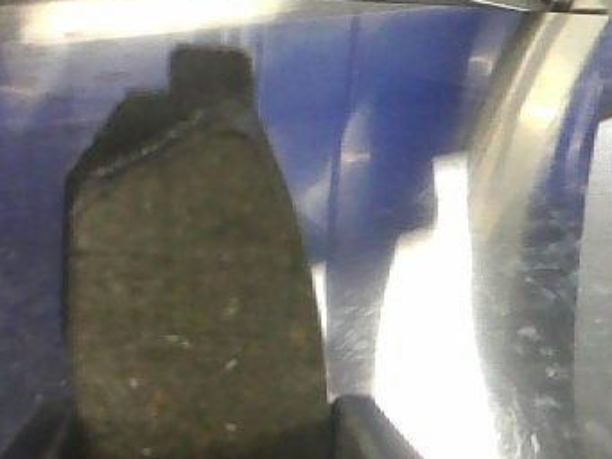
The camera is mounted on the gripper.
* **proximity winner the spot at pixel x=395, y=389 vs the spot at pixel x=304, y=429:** spot at pixel x=304, y=429
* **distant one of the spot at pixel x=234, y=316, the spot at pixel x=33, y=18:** spot at pixel x=33, y=18
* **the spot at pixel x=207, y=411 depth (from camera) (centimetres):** 10.9
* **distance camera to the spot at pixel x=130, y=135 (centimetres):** 10.6
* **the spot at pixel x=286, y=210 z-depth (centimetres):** 10.9
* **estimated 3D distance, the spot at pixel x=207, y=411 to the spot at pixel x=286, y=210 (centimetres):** 2.7
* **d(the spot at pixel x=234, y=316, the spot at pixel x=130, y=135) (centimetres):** 2.6
